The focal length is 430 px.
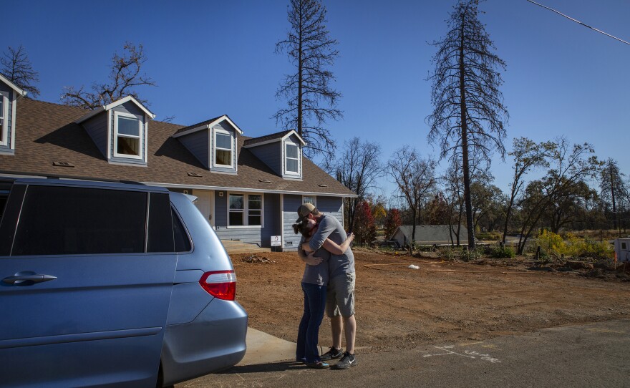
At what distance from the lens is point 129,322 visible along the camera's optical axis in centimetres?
292

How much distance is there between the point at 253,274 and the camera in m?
12.4

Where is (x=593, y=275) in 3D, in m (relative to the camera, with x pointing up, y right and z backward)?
(-2.61, 8.92, -13.74)

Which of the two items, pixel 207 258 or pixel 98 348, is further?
pixel 207 258

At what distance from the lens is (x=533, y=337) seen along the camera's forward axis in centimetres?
612

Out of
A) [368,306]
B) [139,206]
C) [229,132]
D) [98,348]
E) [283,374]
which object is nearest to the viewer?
[98,348]

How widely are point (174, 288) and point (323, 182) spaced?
19553mm

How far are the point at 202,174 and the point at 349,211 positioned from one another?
28088mm

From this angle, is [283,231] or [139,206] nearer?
[139,206]

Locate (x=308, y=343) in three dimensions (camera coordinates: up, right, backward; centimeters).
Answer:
(-163, -7, -467)

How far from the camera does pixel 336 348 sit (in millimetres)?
4969

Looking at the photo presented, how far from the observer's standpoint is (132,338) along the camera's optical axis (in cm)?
292

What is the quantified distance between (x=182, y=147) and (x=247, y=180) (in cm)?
320

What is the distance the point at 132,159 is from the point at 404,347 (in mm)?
13098

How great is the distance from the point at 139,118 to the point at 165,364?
14.6 m

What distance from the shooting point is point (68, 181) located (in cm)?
310

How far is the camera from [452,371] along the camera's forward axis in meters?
4.57

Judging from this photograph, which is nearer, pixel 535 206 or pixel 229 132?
pixel 229 132

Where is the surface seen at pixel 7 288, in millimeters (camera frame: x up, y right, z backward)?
(-572, -1867, -2602)

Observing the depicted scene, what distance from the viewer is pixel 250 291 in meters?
9.73

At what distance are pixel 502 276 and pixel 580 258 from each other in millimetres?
9460

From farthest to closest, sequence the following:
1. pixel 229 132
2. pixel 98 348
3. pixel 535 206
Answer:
1. pixel 535 206
2. pixel 229 132
3. pixel 98 348

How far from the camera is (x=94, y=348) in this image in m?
2.78
